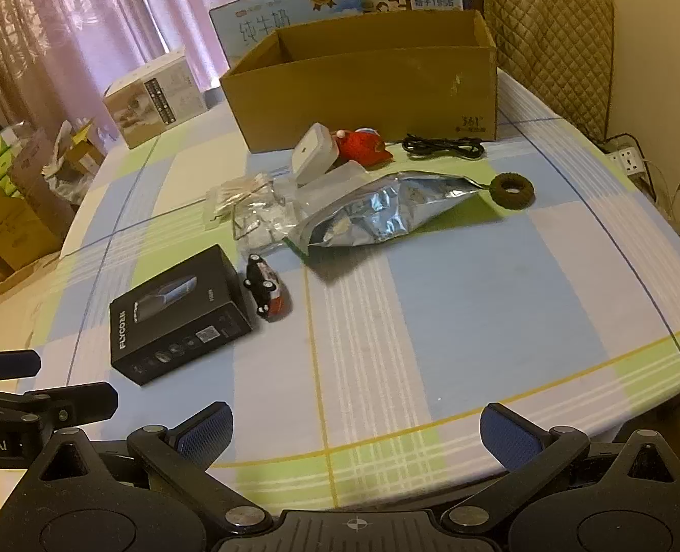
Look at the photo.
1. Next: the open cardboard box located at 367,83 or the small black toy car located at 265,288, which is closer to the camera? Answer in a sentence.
The nearer to the camera, of the open cardboard box located at 367,83 and the small black toy car located at 265,288, is the small black toy car.
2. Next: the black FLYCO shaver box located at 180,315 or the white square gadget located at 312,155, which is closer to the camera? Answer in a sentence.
The nearer to the camera, of the black FLYCO shaver box located at 180,315 and the white square gadget located at 312,155, is the black FLYCO shaver box.
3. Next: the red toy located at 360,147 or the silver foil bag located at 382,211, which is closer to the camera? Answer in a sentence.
The nearer to the camera, of the red toy located at 360,147 and the silver foil bag located at 382,211, is the silver foil bag.
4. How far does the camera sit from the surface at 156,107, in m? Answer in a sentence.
Measured from the camera, the surface at 156,107 is 0.640 m away.
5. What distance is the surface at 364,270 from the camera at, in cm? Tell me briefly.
The surface at 364,270 sits 34.2 cm from the camera.
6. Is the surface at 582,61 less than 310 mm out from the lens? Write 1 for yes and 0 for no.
0
